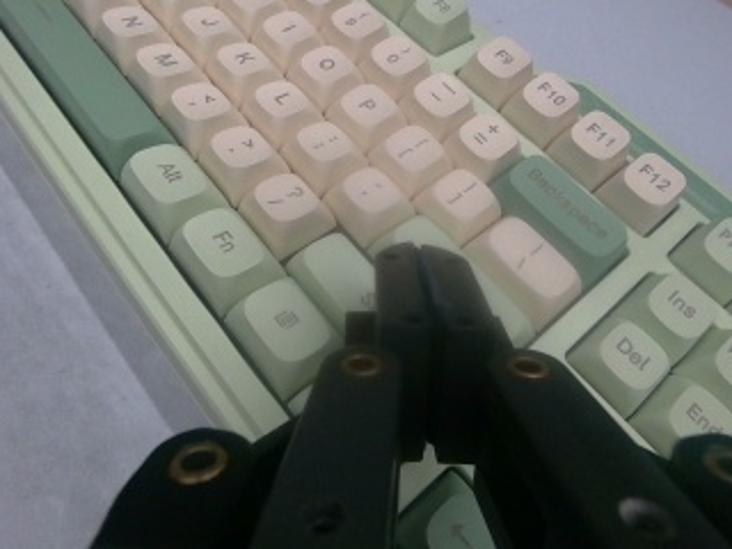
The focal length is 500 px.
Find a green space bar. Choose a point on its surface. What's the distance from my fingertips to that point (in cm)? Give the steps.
Where the fingertips would meet: pixel (415, 303), depth ≈ 11.2 cm
Green space bar: pixel (115, 122), depth ≈ 12.2 cm
Forward = object depth - fingertip depth = 12.2 - 11.2 = 1.0 cm
Right of the fingertips ≈ -7.3 cm
Down from the fingertips ≈ -4.4 cm
Distance = √(forward² + right² + down²) = √(1.0² + (-7.3)² + (-4.4)²) = 8.6 cm
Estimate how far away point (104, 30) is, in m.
0.139
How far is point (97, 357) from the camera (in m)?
0.119
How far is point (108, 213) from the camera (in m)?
0.117
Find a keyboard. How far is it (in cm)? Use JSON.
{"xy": [264, 136], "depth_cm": 13.2}
